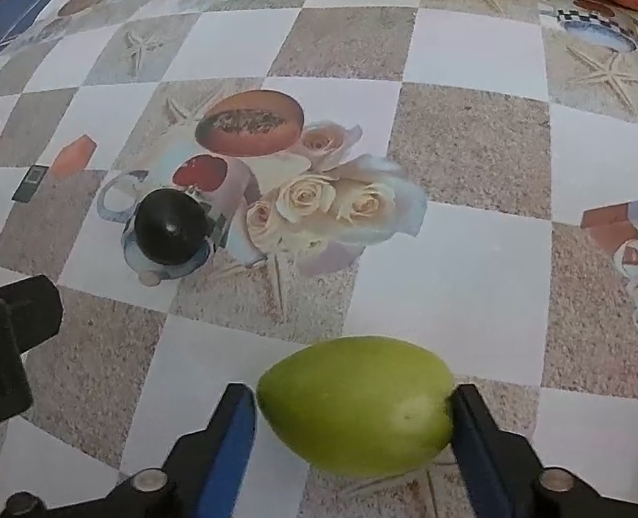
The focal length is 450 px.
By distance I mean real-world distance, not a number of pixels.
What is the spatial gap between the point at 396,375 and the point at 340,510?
0.172ft

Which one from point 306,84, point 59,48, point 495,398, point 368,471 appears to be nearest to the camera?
point 368,471

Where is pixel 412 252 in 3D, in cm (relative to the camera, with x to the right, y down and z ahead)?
(3.2, -0.2, 15.3)

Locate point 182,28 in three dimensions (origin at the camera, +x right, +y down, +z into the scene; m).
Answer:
(-0.086, -0.143, 0.245)

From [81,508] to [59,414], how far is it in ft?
0.335

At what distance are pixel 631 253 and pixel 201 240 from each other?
0.160 metres

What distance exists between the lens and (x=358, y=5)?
223mm

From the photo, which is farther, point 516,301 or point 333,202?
point 333,202

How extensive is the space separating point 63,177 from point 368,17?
18.3 cm

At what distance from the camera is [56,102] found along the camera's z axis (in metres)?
0.243

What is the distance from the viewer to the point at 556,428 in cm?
11.8

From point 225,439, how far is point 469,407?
5.5 centimetres

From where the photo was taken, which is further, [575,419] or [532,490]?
[575,419]

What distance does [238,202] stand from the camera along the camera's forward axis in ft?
0.581

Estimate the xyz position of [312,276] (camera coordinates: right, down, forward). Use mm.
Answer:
(-2, 6, 157)

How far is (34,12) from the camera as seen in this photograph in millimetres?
360

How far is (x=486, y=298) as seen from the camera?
141 millimetres

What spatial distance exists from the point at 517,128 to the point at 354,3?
124 millimetres

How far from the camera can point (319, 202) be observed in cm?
16.9

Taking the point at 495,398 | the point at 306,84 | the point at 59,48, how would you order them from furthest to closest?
the point at 59,48 > the point at 306,84 > the point at 495,398

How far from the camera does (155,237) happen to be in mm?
155

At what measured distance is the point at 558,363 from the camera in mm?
126

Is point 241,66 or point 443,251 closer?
point 443,251
